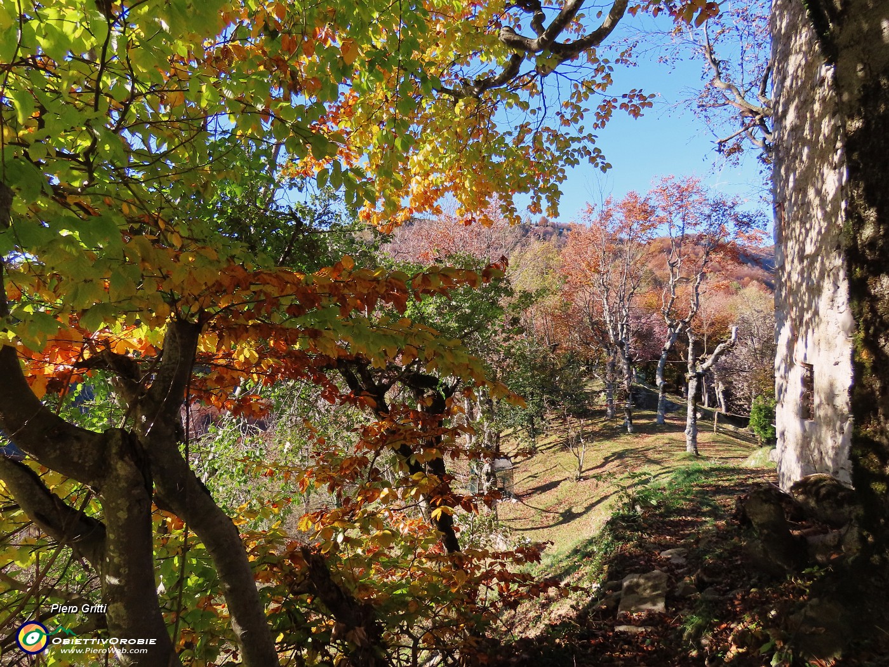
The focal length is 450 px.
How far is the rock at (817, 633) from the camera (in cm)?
225.0
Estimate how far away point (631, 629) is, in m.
3.83
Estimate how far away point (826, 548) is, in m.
3.01
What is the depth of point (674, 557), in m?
5.00
